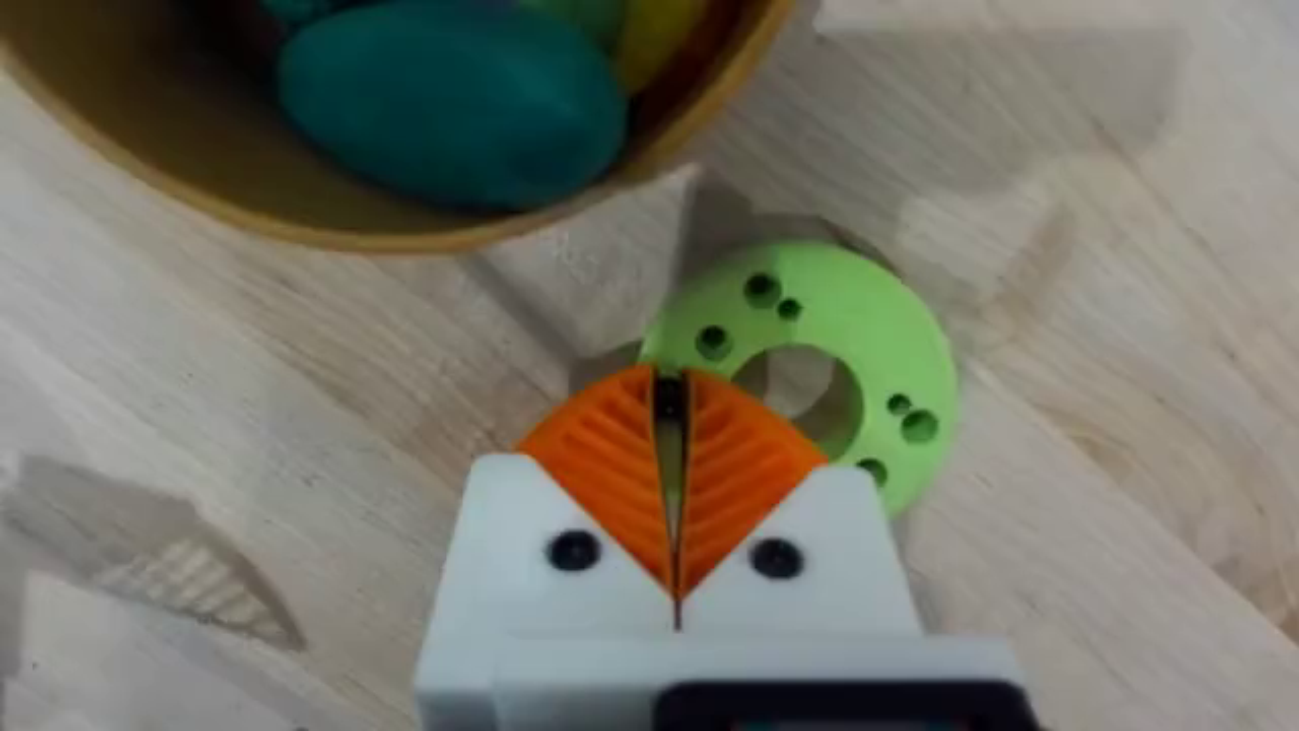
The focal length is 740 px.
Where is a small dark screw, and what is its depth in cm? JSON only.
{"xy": [575, 547], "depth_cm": 14.6}
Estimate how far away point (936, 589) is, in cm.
23.9
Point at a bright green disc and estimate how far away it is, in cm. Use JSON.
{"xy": [796, 293], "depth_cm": 19.2}
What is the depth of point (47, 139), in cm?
20.7
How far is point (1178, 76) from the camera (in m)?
0.193
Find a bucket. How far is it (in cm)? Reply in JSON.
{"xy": [114, 61], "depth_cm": 12.5}
